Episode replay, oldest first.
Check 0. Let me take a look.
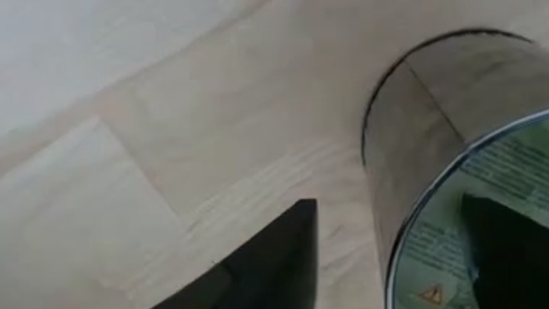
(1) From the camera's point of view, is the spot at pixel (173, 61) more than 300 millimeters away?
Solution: No.
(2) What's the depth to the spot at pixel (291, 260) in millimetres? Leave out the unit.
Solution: 78
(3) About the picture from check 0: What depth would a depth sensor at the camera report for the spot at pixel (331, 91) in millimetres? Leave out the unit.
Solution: 175
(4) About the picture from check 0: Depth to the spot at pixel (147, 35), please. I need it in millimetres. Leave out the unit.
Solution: 178
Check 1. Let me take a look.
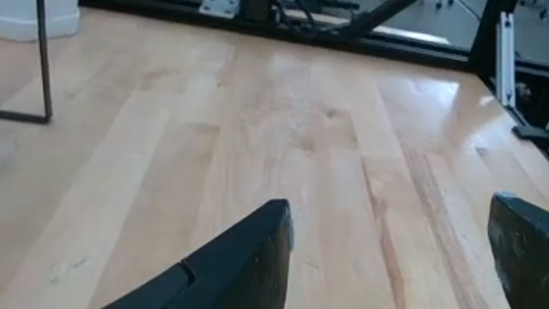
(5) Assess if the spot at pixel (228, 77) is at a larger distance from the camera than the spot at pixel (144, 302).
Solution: Yes.
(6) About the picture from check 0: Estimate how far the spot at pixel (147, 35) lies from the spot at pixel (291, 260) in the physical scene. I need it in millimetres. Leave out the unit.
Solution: 125
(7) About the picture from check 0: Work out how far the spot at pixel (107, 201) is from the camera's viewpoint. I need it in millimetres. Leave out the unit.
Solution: 207
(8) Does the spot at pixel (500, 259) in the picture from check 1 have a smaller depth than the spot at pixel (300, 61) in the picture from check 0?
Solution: Yes.
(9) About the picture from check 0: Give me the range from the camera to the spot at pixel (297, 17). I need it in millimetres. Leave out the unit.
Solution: 167
